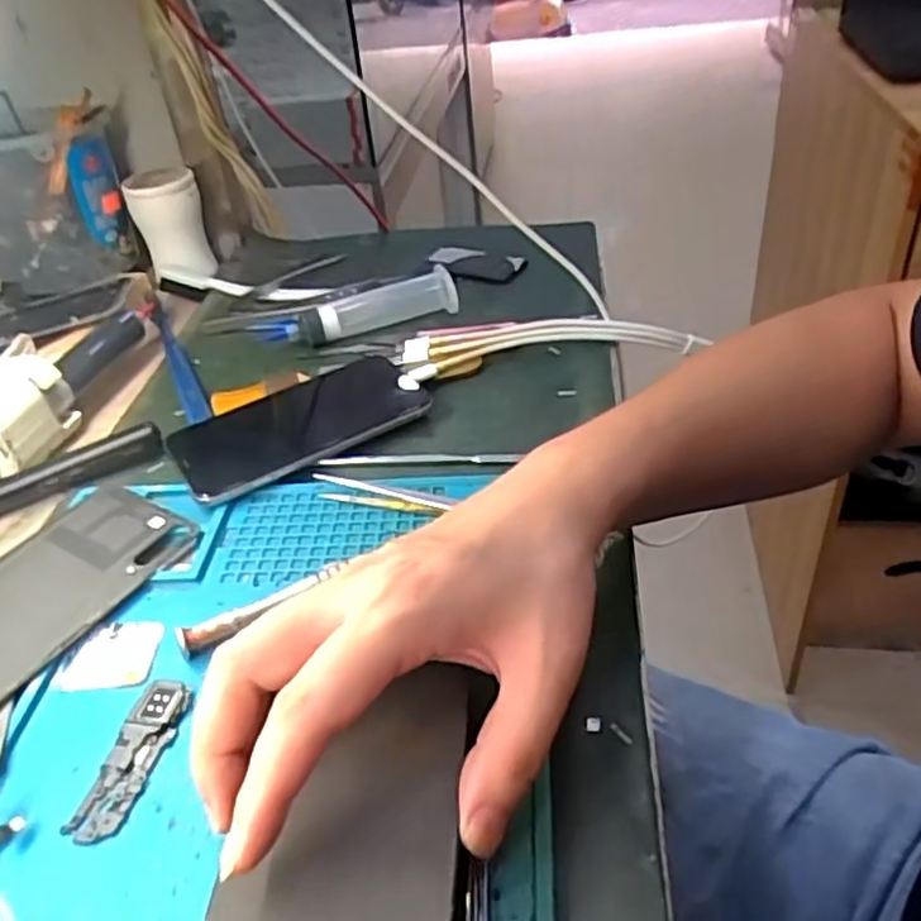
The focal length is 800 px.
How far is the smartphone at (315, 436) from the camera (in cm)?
45.6
